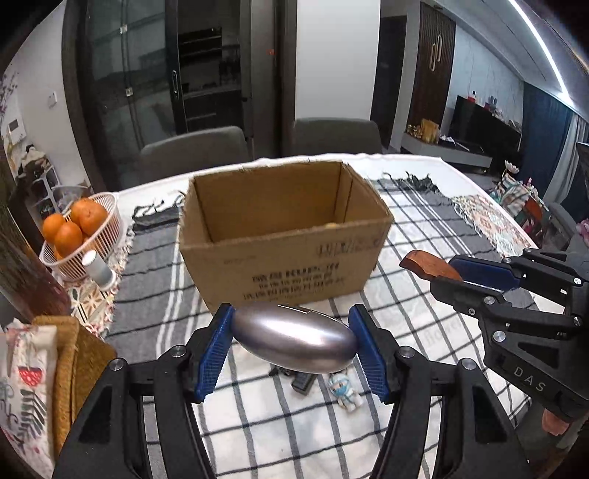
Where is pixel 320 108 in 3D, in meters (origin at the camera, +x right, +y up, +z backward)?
(0.192, 0.952, -1.299)

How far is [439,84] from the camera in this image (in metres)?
1.810

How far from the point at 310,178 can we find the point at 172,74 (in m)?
1.390

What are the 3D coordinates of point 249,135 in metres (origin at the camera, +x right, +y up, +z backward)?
(-0.324, 0.885, -1.559)

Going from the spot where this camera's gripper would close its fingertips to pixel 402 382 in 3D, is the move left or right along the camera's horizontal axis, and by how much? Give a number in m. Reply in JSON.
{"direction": "right", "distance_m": 0.038}

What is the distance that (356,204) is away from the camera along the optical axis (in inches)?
12.45

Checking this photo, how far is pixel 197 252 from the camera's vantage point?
19.9 centimetres

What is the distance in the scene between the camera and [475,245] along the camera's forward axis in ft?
1.381

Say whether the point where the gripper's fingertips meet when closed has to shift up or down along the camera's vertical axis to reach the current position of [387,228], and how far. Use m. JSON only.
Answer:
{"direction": "up", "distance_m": 0.059}

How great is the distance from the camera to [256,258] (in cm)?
22.3

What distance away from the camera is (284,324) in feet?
0.289

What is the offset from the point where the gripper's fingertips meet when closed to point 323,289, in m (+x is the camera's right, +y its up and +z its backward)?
(0.044, -0.019, -0.172)

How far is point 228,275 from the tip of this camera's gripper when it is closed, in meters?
0.123

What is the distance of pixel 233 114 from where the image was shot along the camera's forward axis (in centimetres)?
273.3

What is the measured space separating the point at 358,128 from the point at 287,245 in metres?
0.740

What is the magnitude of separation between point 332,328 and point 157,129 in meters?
1.672

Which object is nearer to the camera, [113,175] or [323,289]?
[323,289]

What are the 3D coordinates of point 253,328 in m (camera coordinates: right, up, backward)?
(-0.016, -0.032, -0.088)

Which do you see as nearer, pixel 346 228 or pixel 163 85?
pixel 346 228

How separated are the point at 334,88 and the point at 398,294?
1.447 metres

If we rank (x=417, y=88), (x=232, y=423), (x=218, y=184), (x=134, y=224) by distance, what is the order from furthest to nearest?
(x=417, y=88)
(x=134, y=224)
(x=218, y=184)
(x=232, y=423)

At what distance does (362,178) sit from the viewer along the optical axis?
0.943ft

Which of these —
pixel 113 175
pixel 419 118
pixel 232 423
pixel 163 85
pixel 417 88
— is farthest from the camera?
pixel 419 118

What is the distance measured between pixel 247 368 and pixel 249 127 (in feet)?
5.502

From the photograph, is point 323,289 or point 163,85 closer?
point 323,289

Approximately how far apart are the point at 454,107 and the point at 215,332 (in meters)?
3.610

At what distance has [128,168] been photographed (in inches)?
50.68
